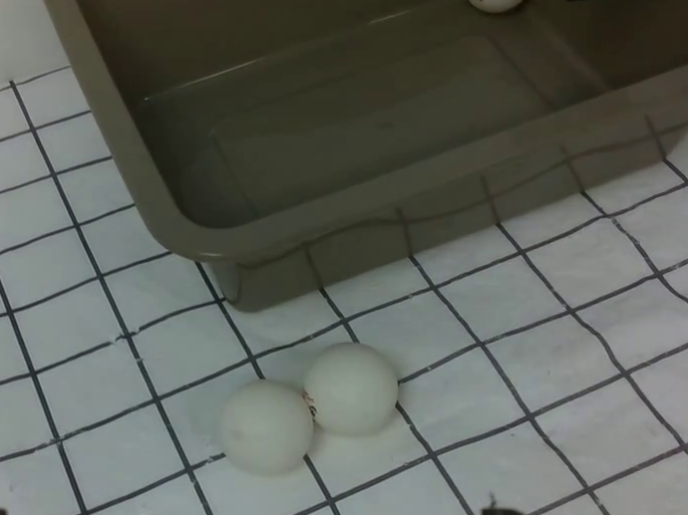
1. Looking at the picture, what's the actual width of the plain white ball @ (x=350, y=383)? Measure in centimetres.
That'd be about 3.9 cm.
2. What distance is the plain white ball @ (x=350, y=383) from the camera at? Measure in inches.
About 14.5 in from the camera.
